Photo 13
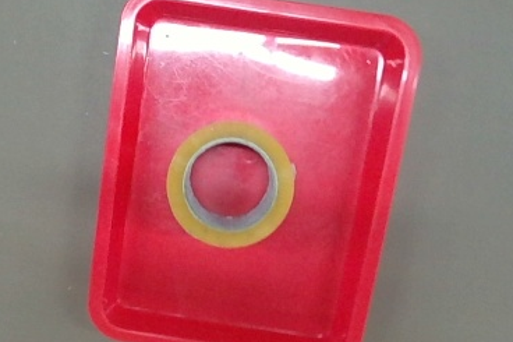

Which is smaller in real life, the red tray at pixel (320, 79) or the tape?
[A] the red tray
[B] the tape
B

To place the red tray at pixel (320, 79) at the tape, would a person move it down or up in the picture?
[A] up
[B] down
B

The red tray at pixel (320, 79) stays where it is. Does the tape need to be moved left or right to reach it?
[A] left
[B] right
B

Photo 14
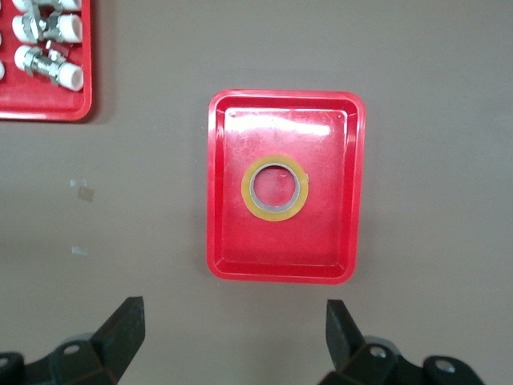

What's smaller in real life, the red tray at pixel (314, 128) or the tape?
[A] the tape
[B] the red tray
A

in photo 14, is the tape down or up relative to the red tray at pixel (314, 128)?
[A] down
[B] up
A

